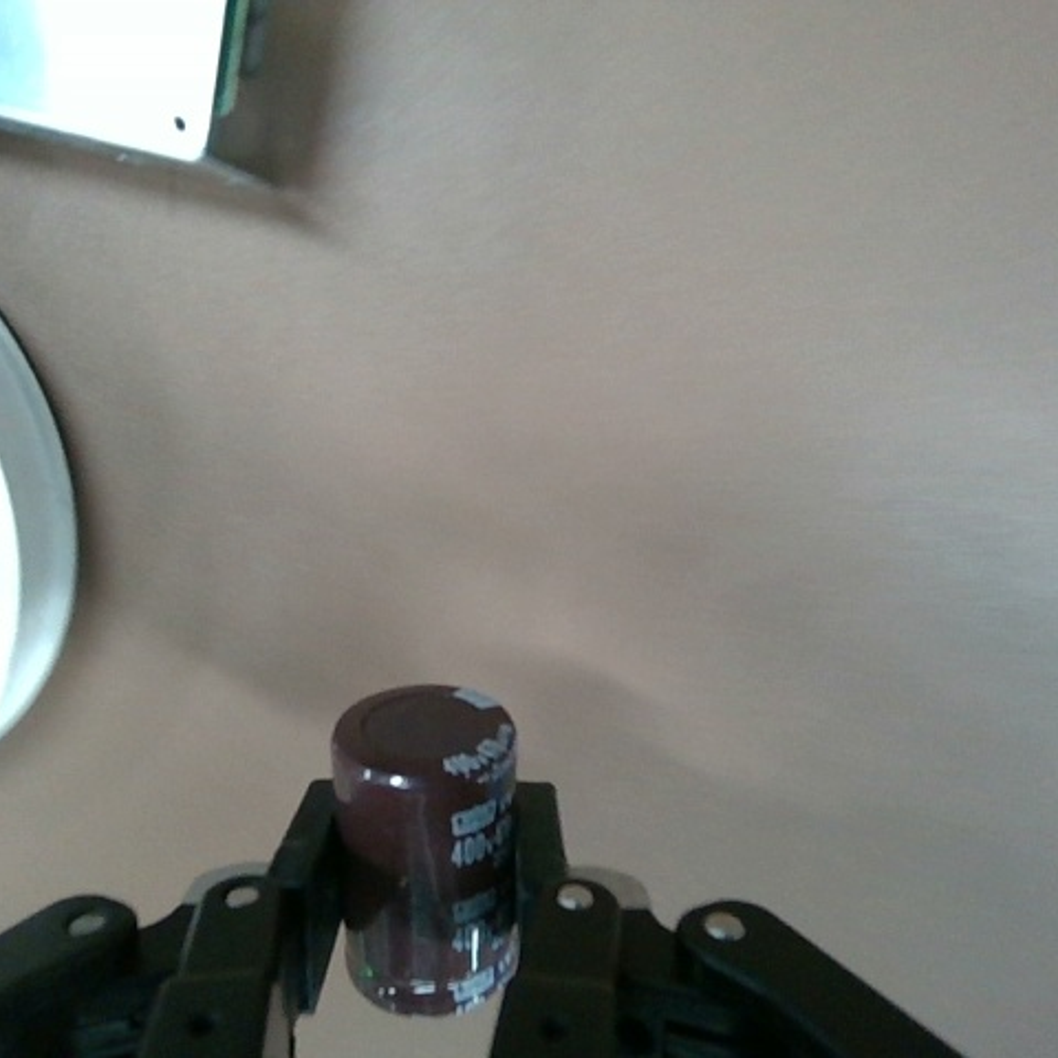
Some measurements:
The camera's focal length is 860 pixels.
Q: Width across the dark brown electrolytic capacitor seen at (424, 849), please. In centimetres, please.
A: approximately 2.6 cm
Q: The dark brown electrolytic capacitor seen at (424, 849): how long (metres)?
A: approximately 0.052 m
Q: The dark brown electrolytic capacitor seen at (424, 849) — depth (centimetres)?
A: approximately 12.8 cm
